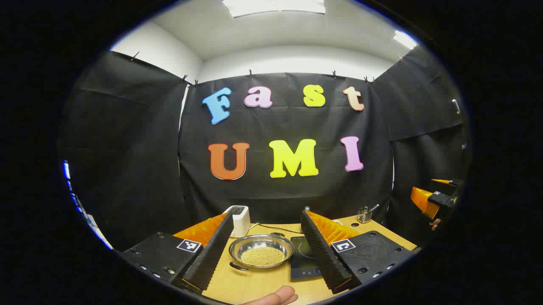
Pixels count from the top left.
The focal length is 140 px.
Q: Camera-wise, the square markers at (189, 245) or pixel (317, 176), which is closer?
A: the square markers at (189, 245)
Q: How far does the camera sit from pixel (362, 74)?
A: around 94.5 cm
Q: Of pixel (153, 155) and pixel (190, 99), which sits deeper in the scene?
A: pixel (190, 99)
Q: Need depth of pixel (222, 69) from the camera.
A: around 129.3 cm
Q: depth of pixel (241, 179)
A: around 91.0 cm
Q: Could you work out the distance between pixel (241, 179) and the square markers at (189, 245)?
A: around 87.2 cm
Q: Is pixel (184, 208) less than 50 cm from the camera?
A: no
